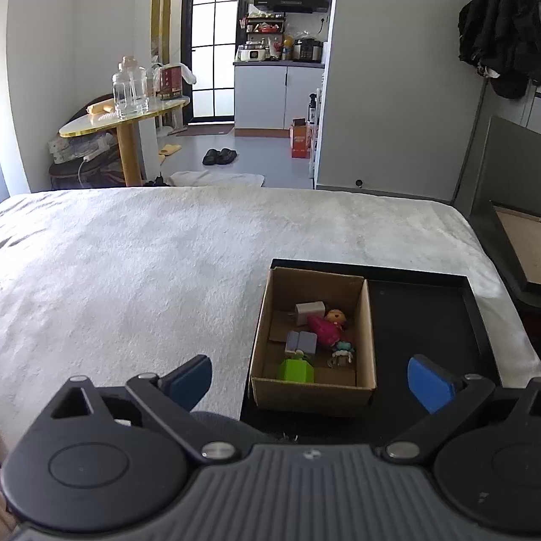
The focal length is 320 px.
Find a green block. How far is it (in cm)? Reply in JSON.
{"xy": [292, 370], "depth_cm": 38.2}
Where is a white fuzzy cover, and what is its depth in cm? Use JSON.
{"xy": [110, 285], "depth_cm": 53.6}
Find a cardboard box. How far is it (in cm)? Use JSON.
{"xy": [339, 391], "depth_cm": 33.4}
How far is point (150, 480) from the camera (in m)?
0.045
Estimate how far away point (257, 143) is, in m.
2.471
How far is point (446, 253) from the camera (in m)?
0.693
